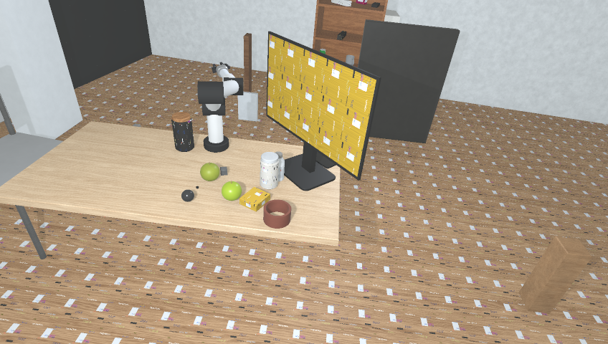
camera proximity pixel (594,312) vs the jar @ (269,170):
The jar @ (269,170)
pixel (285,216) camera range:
114 centimetres
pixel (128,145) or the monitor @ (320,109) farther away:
Pixel (128,145)
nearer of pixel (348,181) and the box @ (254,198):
The box @ (254,198)
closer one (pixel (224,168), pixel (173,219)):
Pixel (173,219)
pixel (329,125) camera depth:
122 centimetres
